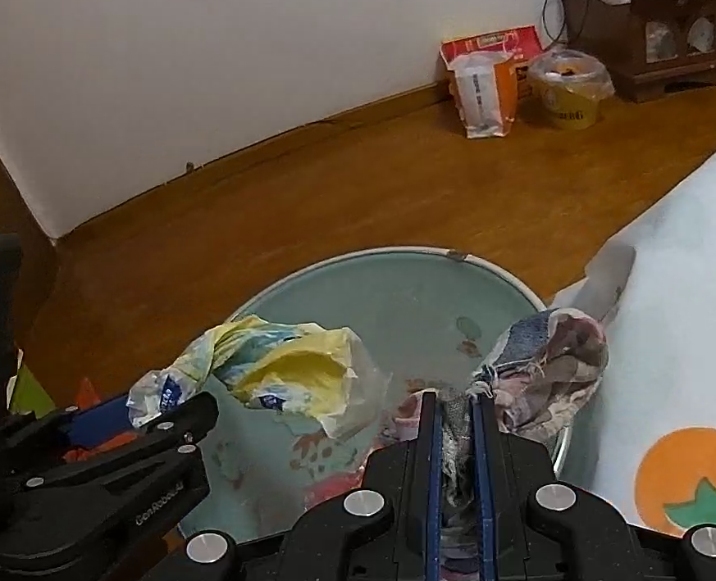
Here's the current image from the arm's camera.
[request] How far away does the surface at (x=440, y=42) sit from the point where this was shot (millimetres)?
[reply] Around 1763 millimetres.
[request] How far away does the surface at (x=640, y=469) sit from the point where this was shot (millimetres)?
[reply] Around 158 millimetres.
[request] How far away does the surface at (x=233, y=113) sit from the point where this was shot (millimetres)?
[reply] Around 1870 millimetres.
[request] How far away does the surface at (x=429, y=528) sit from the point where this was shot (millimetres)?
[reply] Around 75 millimetres.
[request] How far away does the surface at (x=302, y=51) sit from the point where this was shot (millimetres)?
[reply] Around 1743 millimetres.
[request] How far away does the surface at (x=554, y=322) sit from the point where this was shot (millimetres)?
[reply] Around 126 millimetres.
